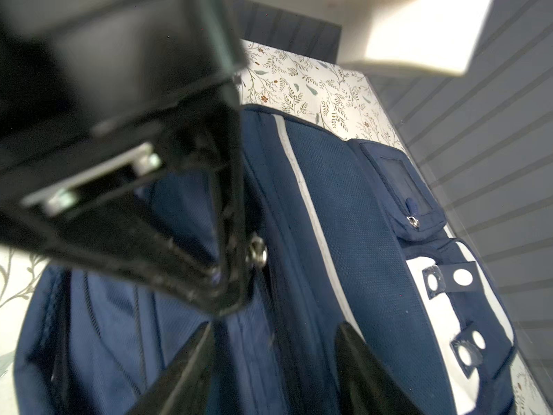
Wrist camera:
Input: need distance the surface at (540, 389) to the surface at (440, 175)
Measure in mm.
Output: about 389 mm
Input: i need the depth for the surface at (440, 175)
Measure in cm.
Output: about 52.6 cm
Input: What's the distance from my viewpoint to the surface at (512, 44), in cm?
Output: about 40.7 cm
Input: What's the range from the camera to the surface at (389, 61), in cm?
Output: about 5.9 cm
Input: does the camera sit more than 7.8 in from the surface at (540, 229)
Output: yes
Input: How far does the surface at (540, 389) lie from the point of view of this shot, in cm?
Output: about 40.7 cm
